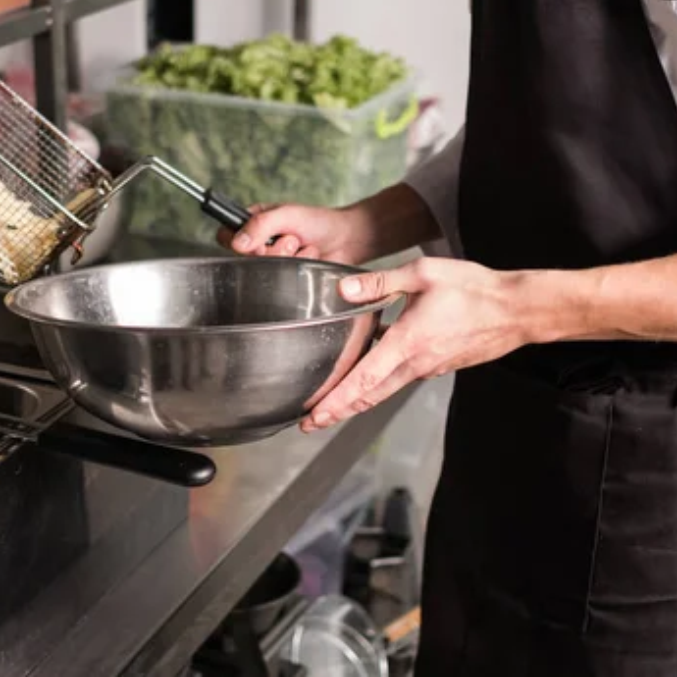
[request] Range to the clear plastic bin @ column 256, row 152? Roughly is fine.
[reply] 237 centimeters
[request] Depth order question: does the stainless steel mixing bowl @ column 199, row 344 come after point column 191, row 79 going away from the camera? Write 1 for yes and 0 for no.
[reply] 0
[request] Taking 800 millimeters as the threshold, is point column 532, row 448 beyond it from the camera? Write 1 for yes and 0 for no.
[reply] 1
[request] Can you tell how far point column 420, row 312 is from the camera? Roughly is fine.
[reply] 150 centimeters
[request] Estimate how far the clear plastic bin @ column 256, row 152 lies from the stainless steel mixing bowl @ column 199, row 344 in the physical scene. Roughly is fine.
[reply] 93 centimeters
